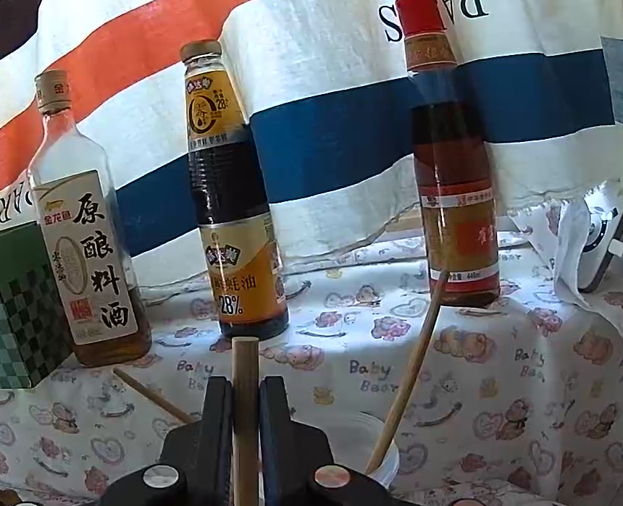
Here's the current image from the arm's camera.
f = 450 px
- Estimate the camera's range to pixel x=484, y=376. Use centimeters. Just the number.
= 31.8
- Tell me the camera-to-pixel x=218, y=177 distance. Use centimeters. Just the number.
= 33.0
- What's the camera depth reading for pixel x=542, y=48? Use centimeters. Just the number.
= 28.7
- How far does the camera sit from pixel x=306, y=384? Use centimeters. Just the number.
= 32.3
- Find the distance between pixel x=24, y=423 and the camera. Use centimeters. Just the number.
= 34.5
